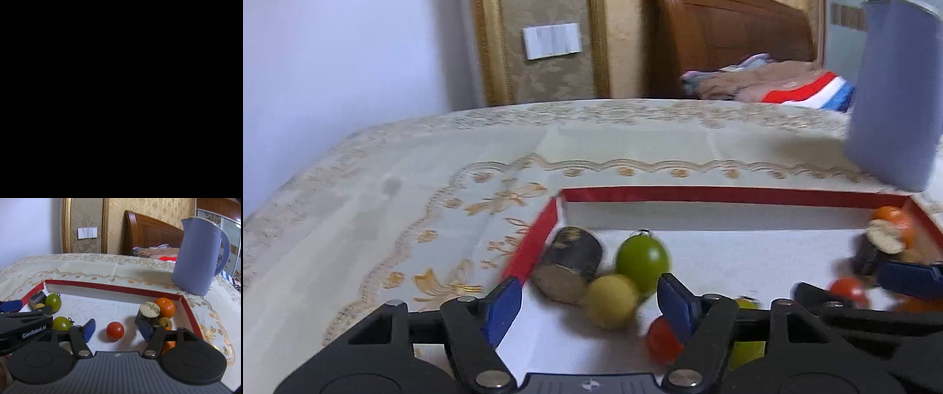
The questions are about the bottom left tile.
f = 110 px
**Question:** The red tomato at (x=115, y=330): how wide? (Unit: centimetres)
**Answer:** 2.6 cm.

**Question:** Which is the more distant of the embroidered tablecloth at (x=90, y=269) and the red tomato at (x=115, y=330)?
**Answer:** The embroidered tablecloth.

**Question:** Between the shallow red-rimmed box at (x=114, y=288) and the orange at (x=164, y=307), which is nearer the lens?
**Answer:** The orange.

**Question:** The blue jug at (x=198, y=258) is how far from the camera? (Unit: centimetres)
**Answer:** 24.6 cm.

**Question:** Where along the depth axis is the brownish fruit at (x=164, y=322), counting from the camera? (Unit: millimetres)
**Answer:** 157 mm.

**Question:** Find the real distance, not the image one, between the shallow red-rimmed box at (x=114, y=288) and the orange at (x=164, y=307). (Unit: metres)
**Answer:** 0.103 m.

